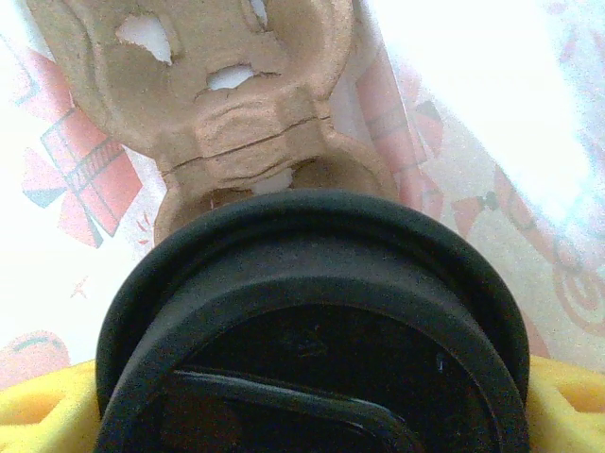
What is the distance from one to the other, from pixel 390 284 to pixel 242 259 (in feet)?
0.079

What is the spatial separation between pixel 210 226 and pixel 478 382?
5.1 centimetres

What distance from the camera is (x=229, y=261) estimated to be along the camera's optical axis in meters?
0.062

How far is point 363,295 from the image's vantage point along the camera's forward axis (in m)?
0.054

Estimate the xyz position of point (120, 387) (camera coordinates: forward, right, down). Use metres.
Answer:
(0.057, -0.029, 0.025)

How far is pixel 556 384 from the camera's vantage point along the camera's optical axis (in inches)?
2.61

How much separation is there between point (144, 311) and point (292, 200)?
0.114 ft

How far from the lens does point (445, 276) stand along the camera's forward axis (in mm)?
68

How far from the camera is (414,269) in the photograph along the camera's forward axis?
0.204 feet

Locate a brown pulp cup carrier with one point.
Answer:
[227, 104]

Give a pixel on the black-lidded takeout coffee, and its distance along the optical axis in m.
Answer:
(312, 274), 0.054 m

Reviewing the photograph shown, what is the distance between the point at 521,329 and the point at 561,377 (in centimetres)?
1.2

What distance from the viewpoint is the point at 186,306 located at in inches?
2.25

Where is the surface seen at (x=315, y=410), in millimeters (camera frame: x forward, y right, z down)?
(59, 2, 30)

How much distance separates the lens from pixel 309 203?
0.206 ft

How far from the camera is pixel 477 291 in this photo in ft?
0.222
